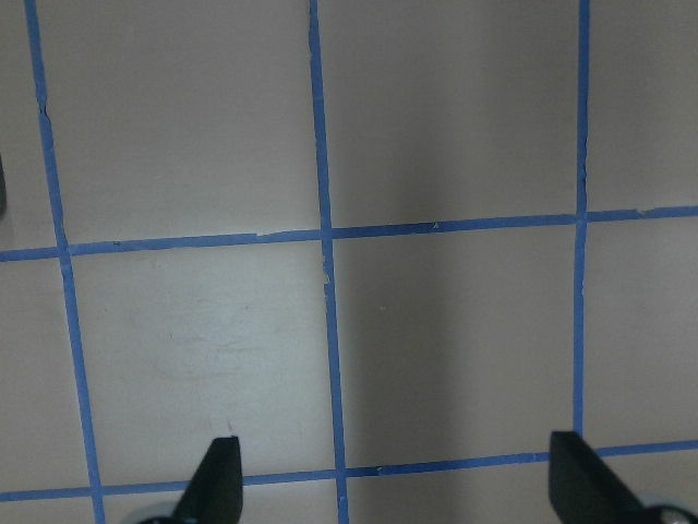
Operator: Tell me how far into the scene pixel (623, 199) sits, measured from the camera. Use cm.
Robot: 47.5 centimeters
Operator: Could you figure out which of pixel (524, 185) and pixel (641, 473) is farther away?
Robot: pixel (641, 473)
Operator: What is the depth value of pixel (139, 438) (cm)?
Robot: 50.7 centimeters
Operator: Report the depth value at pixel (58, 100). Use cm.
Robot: 43.9 centimeters
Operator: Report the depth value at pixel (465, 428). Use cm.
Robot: 52.2 centimeters
